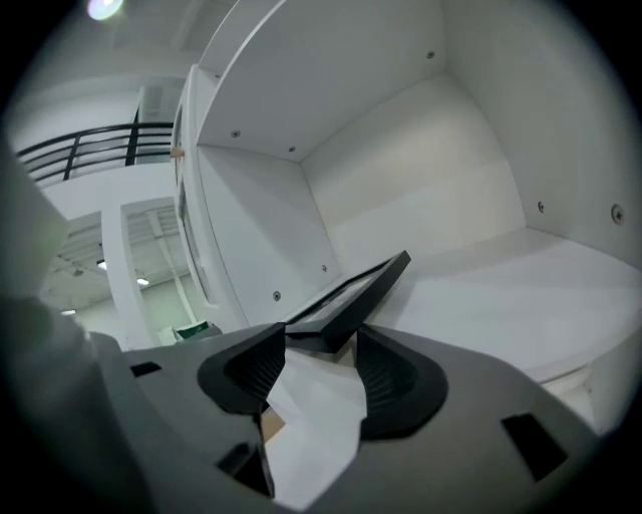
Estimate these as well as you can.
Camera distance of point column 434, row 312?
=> About 236 millimeters
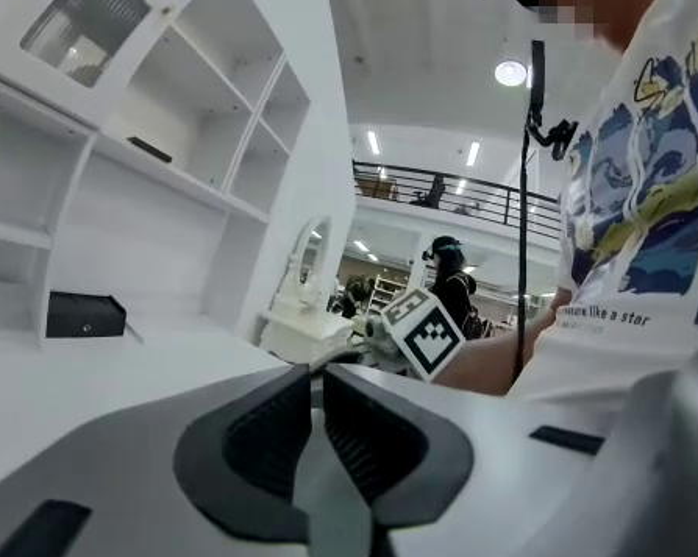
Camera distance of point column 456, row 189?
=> About 4686 millimeters
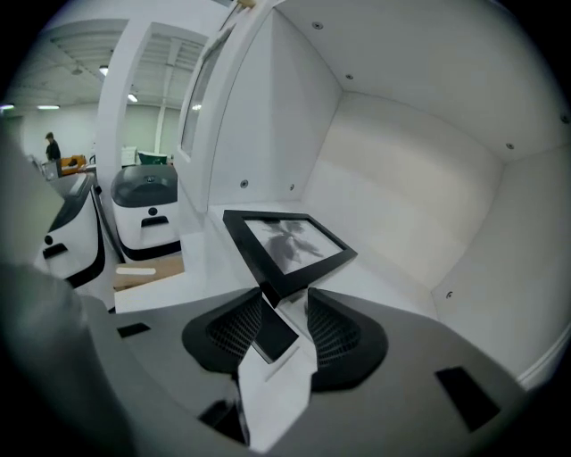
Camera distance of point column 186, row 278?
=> About 517 millimeters
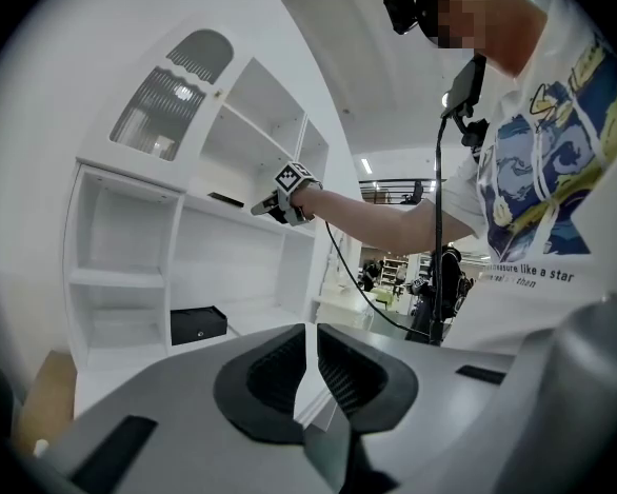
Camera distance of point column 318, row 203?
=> About 397 millimeters
